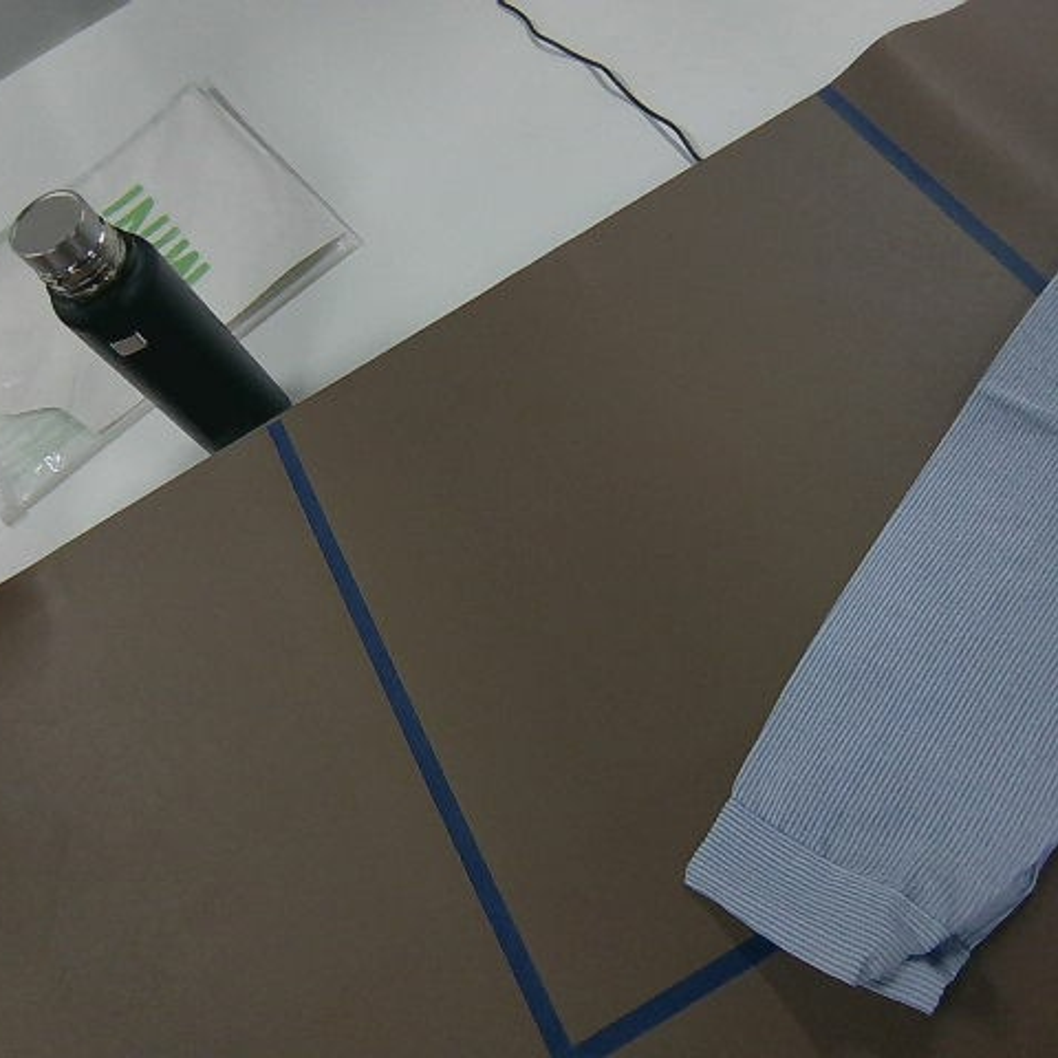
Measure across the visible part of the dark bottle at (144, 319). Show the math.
True size ≈ 7.0 cm
Edge pixels: (106, 358), (184, 280)
Size in the image = √((184 - 106)² + (358 - 280)²) = 110 px
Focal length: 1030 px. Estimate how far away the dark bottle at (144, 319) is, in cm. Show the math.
Depth = focal length · true size / size in the image = 1030 · 7.0 / 110 = 65.5 cm
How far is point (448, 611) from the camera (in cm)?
54.8
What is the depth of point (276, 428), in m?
0.630
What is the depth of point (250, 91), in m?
0.948
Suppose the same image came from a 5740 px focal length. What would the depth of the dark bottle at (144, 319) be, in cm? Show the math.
Depth = focal length · true size / size in the image = 5740 · 7.0 / 110 = 365.3 cm
